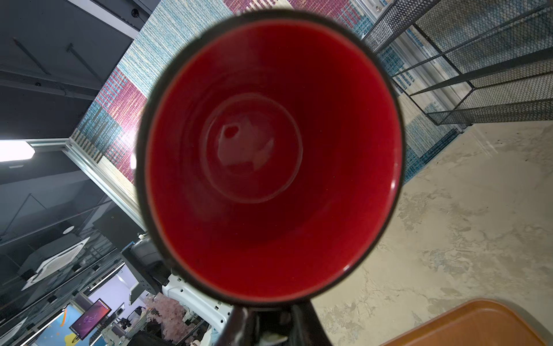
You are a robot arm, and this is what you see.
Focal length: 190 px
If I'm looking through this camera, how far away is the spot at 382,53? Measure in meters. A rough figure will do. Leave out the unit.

0.61

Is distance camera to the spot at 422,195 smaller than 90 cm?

Yes.

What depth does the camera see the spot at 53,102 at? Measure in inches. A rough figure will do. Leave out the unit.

77

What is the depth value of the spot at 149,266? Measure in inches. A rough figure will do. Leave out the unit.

16

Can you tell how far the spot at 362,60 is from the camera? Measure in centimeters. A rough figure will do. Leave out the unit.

6

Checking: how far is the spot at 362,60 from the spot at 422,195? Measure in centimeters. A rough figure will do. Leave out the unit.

58

